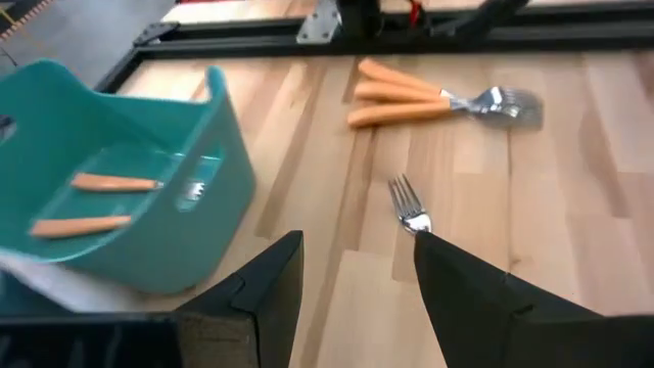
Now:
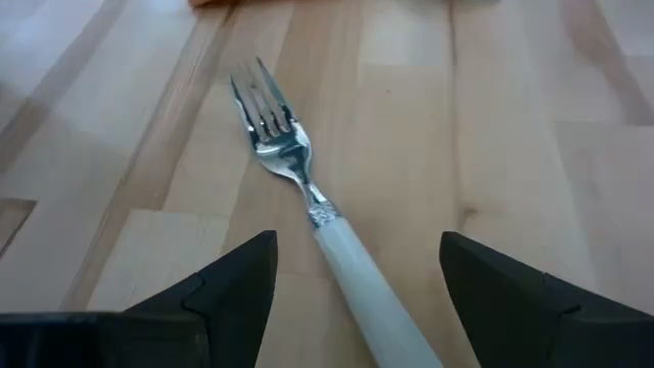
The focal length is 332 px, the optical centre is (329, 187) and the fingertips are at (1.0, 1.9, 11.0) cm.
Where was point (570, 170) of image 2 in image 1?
[575, 241]
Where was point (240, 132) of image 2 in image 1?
[393, 210]
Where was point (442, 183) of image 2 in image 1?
[502, 245]
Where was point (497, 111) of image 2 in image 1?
[534, 205]
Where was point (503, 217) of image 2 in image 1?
[535, 265]
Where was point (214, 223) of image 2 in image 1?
[385, 260]
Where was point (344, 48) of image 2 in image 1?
[444, 161]
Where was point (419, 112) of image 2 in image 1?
[489, 204]
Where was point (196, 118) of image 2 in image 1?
[367, 201]
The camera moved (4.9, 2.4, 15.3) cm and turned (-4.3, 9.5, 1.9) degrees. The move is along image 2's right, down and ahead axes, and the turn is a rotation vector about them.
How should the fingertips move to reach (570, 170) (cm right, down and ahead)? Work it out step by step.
Same point in image 1: (575, 241)
Lens distortion: small
Without the rotation = (575, 241) rotated by (4.3, -9.5, -1.9) degrees = (498, 205)
Parallax in x = 498 - 570 = -72 px
Pixels from centre = 498 - 329 = 169 px
Depth = (focal length * move right - pixels from centre * move ahead) / parallax = (332 * 4.9 - 169 * 15.3) / (-72) = (1626.8 - 2585.7) / (-72) = -958.9 / (-72) = 13.3 cm
Right of the camera = (x - centre x) * depth / focal length = (570 - 329) * 13.3 / 332 = 9.7 cm
Down from the camera = (y - centre y) * depth / focal length = (170 - 187) * 13.3 / 332 = -0.7 cm
Offset = (right, down, depth) - fingertips = (9.7, -0.7, 13.3) - (1.0, 1.9, 11.0) = (8.7, -2.6, 2.3) cm
Would the fingertips close on that exact spot? no
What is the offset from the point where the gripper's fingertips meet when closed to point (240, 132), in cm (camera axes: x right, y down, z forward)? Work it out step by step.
Same point in image 1: (393, 210)
Lens distortion: small
Without the rotation = (393, 210) rotated by (4.3, -9.5, -1.9) degrees = (337, 184)
Parallax in x = 337 - 240 = 97 px
Pixels from centre = 337 - 329 = 8 px
Depth = (focal length * move right - pixels from centre * move ahead) / parallax = (332 * 4.9 - 8 * 15.3) / 97 = (1626.8 - 122.4) / 97 = 1504.4 / 97 = 15.5 cm
Right of the camera = (x - centre x) * depth / focal length = (240 - 329) * 15.5 / 332 = -4.2 cm
Down from the camera = (y - centre y) * depth / focal length = (132 - 187) * 15.5 / 332 = -2.6 cm
Offset = (right, down, depth) - fingertips = (-4.2, -2.6, 15.5) - (1.0, 1.9, 11.0) = (-5.2, -4.5, 4.5) cm
Would the fingertips close on that exact spot? no
